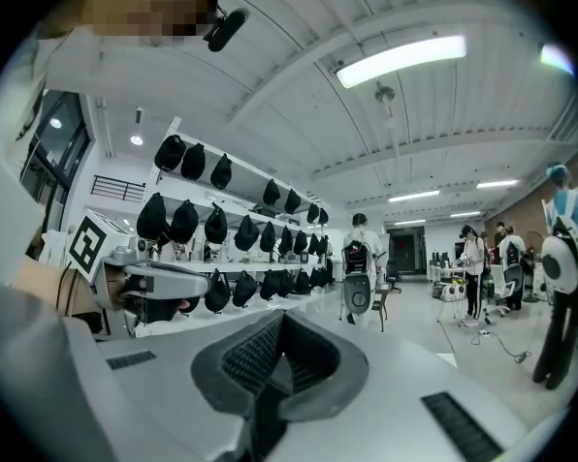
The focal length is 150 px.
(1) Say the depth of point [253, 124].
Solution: approximately 182 centimetres
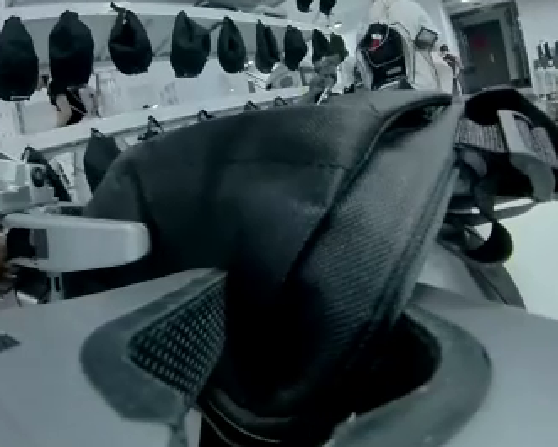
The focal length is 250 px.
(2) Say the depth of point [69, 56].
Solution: approximately 51 centimetres
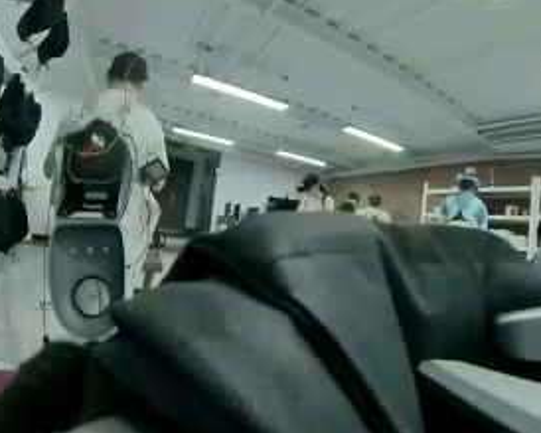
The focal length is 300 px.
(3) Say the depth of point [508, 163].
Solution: approximately 345 centimetres
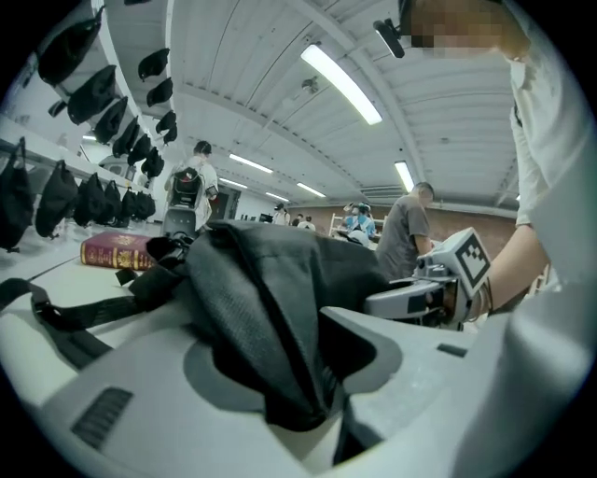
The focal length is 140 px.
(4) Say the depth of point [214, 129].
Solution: approximately 255 centimetres
